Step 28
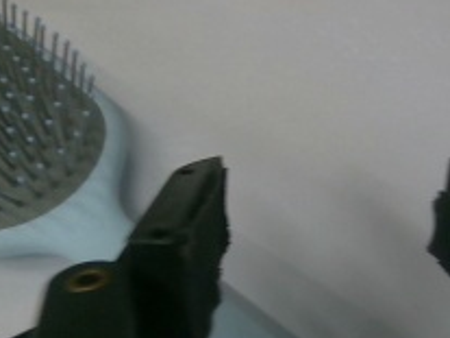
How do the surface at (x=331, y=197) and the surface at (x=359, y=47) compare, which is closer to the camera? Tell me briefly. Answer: The surface at (x=331, y=197) sits closer.
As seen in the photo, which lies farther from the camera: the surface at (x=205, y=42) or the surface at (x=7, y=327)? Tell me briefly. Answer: The surface at (x=205, y=42) is the more distant one.
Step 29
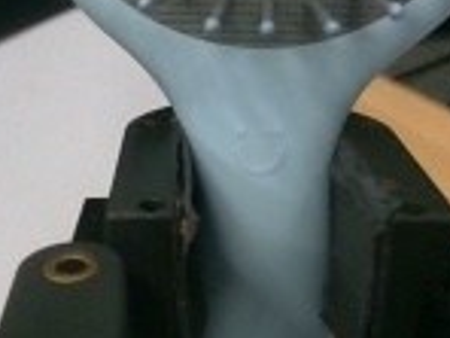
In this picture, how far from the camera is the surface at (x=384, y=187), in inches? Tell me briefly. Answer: I'd say 3.1 inches.
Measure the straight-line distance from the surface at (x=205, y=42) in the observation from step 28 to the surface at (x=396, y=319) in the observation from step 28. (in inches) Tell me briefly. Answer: I get 5.5 inches.
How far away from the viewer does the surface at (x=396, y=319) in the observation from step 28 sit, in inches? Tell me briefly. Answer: 5.5 inches or so.
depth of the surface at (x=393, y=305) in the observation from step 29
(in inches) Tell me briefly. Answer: Maybe 3.0 inches.
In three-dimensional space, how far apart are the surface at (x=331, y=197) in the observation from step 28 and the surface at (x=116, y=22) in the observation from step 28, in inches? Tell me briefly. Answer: I get 5.1 inches.
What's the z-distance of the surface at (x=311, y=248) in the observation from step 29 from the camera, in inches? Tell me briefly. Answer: About 3.6 inches from the camera.
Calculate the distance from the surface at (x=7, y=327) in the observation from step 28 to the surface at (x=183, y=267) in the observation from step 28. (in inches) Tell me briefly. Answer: That's roughly 4.2 inches.
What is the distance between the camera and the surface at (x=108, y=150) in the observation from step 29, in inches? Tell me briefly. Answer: Somewhere near 15.8 inches.
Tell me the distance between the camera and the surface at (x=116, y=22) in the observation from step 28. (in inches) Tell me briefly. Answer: About 8.7 inches.
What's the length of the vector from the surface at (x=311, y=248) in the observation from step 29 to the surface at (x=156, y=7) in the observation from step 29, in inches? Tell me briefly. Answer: Roughly 1.5 inches in a straight line.
